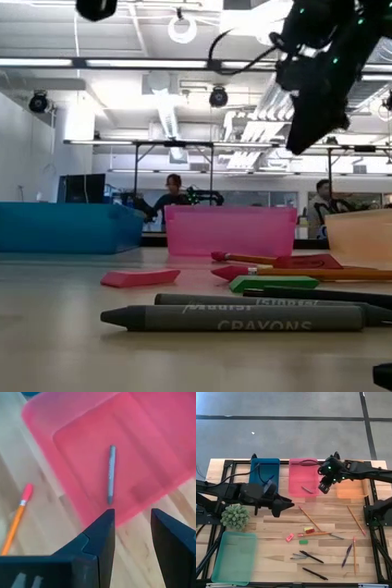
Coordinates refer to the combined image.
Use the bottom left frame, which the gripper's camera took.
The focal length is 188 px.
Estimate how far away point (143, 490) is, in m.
0.265
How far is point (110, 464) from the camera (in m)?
0.270
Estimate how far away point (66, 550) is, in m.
0.061
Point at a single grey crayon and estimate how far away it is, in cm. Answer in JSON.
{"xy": [111, 474], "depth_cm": 26.7}
